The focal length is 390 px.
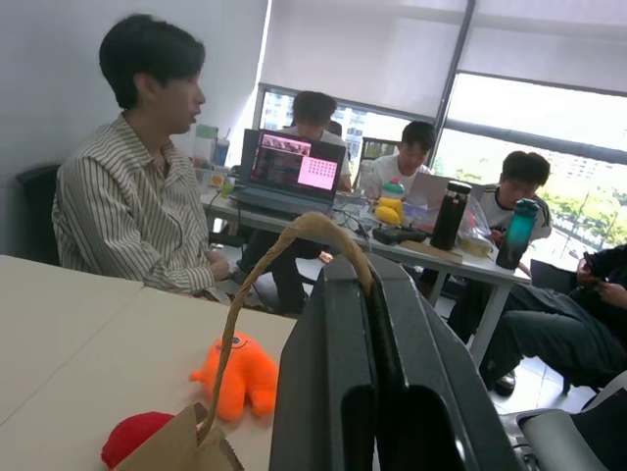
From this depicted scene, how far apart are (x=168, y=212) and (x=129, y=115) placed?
0.816 ft

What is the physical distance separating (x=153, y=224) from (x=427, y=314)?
988 millimetres

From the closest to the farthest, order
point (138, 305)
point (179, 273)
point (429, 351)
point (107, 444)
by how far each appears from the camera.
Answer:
point (429, 351)
point (107, 444)
point (138, 305)
point (179, 273)

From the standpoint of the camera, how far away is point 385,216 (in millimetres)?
1364

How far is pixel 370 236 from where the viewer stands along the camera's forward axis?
4.086 ft

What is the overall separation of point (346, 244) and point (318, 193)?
1378mm

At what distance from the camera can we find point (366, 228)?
4.291 feet

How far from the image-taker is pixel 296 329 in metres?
0.085

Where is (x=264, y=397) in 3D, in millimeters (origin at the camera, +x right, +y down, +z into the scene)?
(-50, 182, 433)

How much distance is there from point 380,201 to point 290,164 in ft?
1.182

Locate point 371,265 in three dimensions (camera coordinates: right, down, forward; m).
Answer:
(0.013, 0.006, 0.081)

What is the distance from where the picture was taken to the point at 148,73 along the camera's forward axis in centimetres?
84.8

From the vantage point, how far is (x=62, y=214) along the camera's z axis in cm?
90.9

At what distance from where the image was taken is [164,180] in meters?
0.986

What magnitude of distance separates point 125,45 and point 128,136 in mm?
193

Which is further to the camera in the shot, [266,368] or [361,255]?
[266,368]

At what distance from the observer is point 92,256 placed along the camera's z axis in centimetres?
89.0

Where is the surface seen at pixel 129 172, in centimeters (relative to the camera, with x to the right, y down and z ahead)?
(-40.7, -14.4, 88.4)

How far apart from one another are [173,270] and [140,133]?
38.3cm

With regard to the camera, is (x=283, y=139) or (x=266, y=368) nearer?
(x=266, y=368)

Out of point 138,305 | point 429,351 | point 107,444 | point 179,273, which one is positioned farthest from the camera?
point 179,273

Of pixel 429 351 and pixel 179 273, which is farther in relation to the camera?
pixel 179 273

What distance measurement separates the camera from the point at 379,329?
68mm
